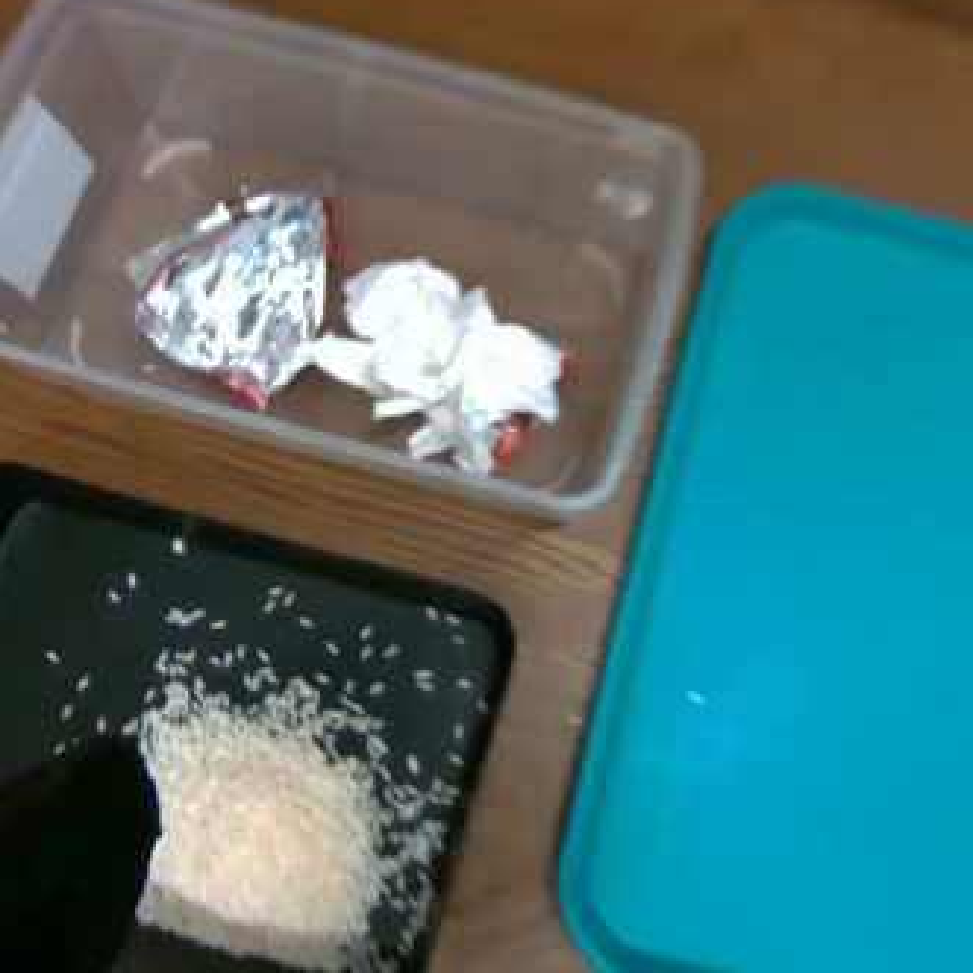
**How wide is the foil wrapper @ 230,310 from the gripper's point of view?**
3.3in.

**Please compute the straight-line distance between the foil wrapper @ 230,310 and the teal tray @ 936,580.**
15.0in.

